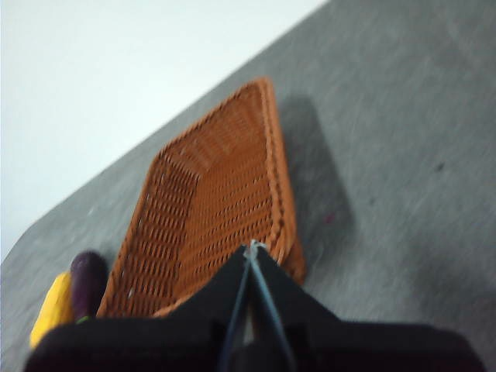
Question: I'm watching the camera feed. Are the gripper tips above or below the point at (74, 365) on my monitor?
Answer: Above

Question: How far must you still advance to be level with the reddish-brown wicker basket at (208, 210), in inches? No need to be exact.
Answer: About 10 in

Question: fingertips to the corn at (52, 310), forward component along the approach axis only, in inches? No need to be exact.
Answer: About 10 in

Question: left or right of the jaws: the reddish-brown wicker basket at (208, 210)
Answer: Left

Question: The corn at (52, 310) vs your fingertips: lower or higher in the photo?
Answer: Lower

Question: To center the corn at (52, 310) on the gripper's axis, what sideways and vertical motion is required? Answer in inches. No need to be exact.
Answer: Left by 10 in, down by 9 in

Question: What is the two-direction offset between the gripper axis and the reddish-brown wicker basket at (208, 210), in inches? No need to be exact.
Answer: Left by 2 in, down by 4 in

